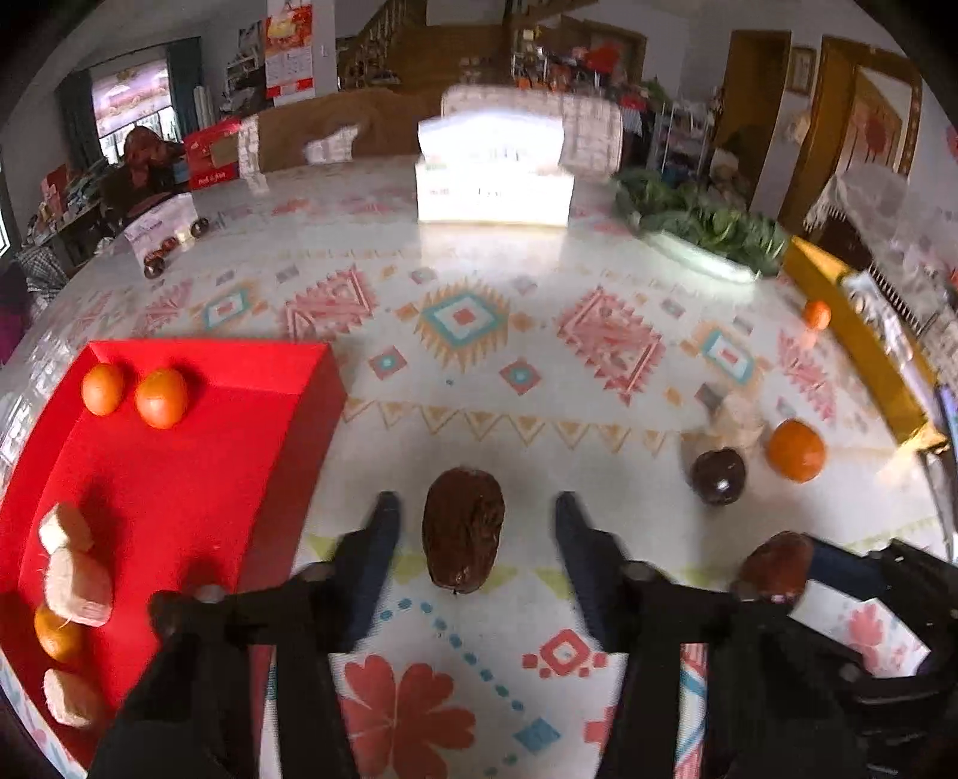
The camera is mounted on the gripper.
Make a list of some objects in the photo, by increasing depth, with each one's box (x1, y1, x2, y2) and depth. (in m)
1. dark brown round fruit: [422, 467, 505, 594]; 0.116 m
2. dark brown round fruit: [690, 448, 747, 506]; 0.131 m
3. green leafy vegetable: [617, 168, 790, 276]; 0.257 m
4. white tissue box: [416, 159, 574, 227]; 0.284 m
5. plaid chair: [441, 84, 623, 176]; 0.621 m

